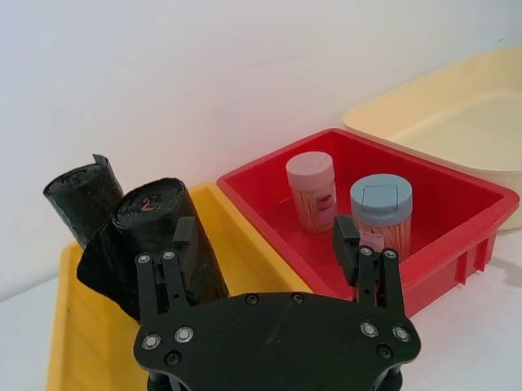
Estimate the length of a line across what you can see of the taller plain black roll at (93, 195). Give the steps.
Physical size ≈ 4.7 cm
Edge pixels: (61, 219), (116, 179)
Apparent size = √((116 − 61)² + (219 − 179)²) = 68 px
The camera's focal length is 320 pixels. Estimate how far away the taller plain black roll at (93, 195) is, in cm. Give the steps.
Distance from the camera = focal length × physical size ÷ apparent size = 320 × 4.7 ÷ 68 = 22.1 cm
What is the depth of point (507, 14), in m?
0.57
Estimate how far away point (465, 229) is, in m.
0.23
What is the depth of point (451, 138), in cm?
48.7
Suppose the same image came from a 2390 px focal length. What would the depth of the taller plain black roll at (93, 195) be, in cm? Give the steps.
Distance from the camera = focal length × physical size ÷ apparent size = 2390 × 4.7 ÷ 68 = 165.2 cm
